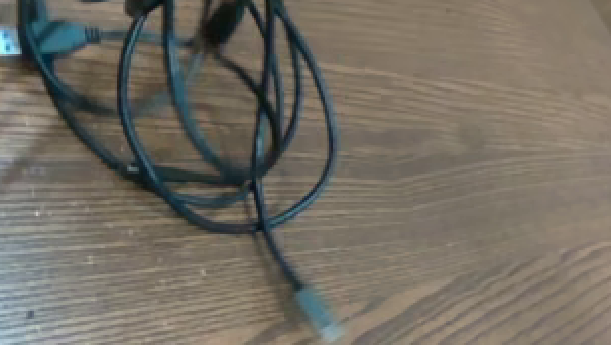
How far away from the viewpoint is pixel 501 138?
0.56 meters

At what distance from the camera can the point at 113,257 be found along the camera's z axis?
27.9 centimetres

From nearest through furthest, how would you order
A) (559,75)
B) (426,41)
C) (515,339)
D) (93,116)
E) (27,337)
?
1. (27,337)
2. (93,116)
3. (515,339)
4. (426,41)
5. (559,75)

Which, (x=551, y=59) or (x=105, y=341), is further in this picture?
(x=551, y=59)

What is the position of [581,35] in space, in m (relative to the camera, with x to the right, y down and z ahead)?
(0.357, -0.178, 0.853)

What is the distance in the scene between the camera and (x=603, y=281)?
550 mm

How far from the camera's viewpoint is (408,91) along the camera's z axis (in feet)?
1.66

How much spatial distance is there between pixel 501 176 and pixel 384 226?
0.17 meters

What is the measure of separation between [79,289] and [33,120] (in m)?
0.08

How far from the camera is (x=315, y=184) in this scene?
376 mm

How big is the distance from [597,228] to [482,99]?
15.5 centimetres

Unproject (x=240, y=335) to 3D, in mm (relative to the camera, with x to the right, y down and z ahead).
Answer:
(-30, 75, 300)

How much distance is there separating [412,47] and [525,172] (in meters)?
0.14

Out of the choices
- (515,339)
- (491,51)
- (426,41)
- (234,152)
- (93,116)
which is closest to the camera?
(93,116)

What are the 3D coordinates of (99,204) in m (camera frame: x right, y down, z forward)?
(-0.091, 0.014, 0.287)

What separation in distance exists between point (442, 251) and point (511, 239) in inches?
3.49

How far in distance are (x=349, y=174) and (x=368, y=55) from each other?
4.85 inches

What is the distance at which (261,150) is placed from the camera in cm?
36.8

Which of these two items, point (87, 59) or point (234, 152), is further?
point (234, 152)

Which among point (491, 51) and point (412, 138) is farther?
point (491, 51)

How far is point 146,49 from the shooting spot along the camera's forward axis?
13.86 inches

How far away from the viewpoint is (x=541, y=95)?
0.67m

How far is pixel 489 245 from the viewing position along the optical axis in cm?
46.7
